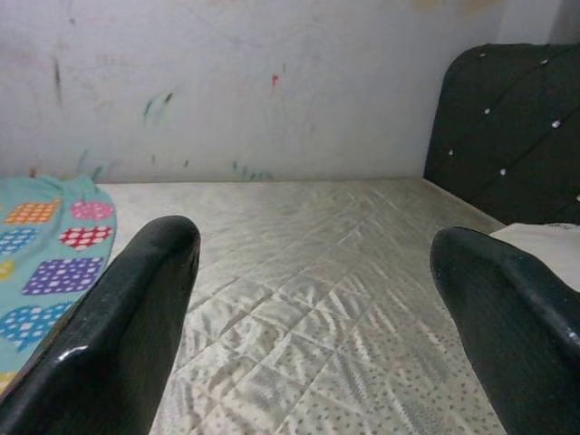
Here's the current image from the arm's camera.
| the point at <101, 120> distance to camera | 47.1 inches. |
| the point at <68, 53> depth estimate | 43.5 inches. |
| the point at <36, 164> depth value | 47.0 inches. |
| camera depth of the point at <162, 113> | 48.7 inches. |
